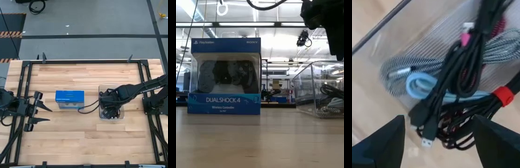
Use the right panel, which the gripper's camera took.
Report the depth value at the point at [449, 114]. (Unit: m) 0.210 m
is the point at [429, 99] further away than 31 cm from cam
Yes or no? no
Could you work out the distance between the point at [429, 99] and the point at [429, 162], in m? 0.114 m
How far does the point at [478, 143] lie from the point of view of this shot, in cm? 9.9 cm
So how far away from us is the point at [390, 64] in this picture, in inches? 8.8 in
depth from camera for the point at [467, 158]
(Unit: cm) 25.6 cm
